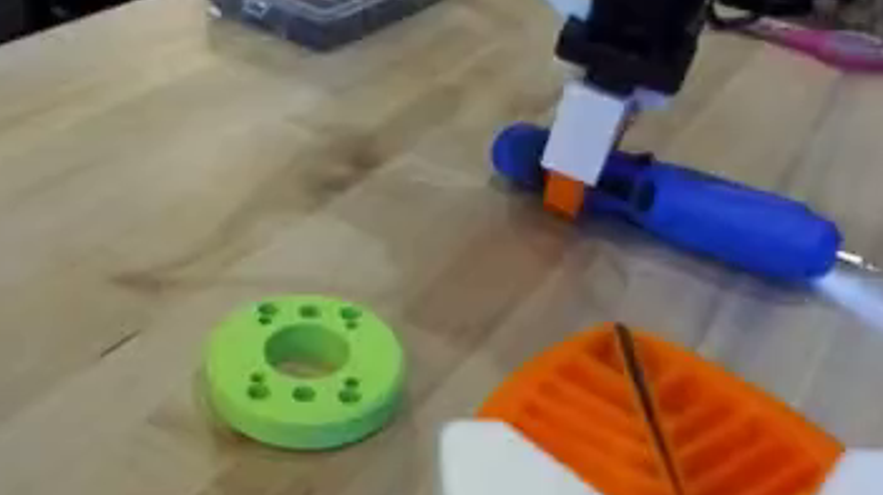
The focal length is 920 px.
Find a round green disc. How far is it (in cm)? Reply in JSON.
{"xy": [305, 350], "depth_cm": 42.8}
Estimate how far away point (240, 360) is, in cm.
39.9
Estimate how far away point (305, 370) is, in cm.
42.4
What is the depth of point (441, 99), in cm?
67.7
